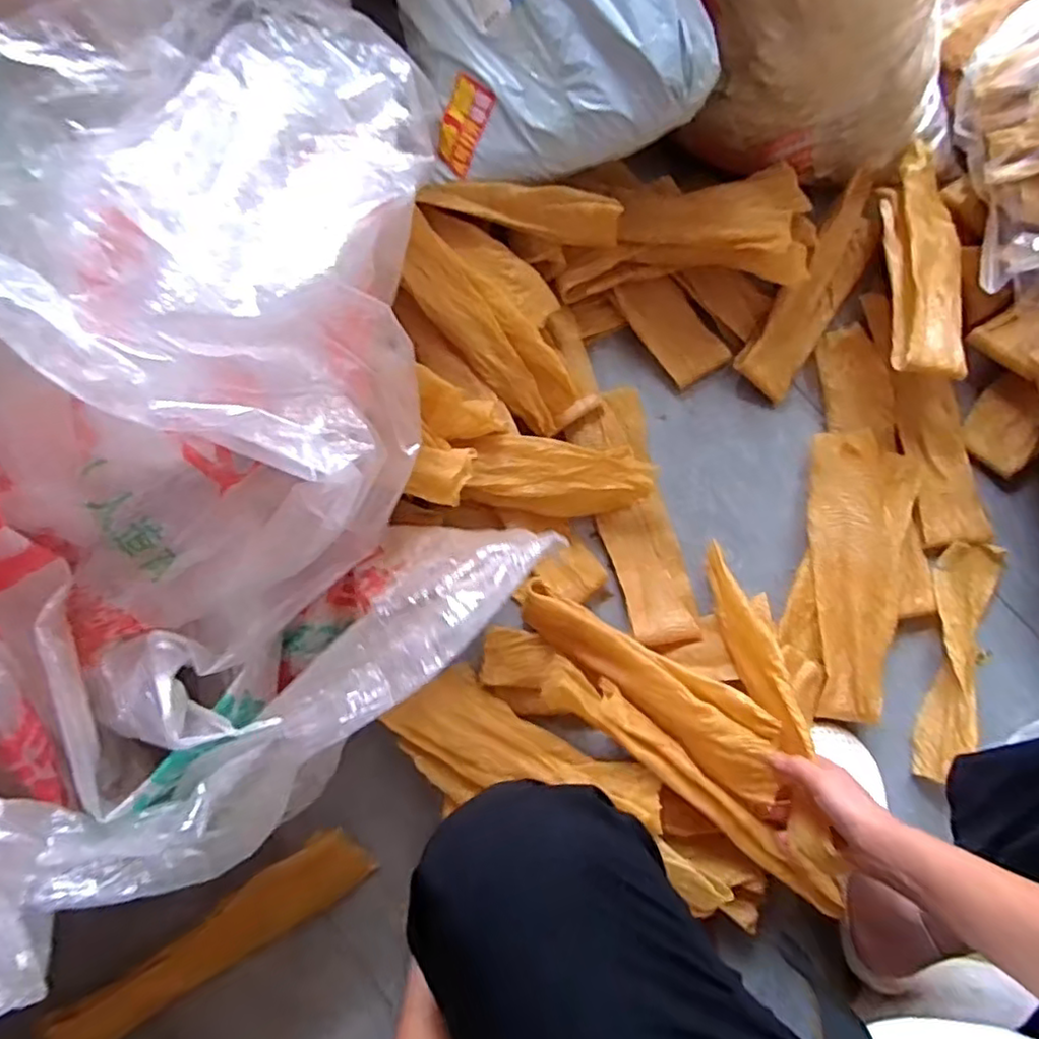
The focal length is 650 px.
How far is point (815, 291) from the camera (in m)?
0.77
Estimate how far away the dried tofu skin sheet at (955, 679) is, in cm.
70.0
